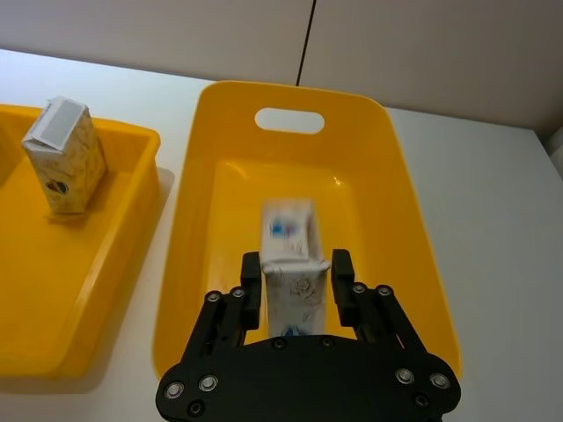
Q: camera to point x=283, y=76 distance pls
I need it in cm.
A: About 55.1 cm from the camera.
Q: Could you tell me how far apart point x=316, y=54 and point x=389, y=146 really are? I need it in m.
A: Roughly 0.234 m.
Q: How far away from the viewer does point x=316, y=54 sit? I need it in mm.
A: Estimated at 517 mm.
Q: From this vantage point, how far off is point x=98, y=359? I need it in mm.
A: 294 mm.
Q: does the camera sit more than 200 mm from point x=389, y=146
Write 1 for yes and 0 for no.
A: 1
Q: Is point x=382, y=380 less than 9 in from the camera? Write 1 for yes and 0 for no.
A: 1
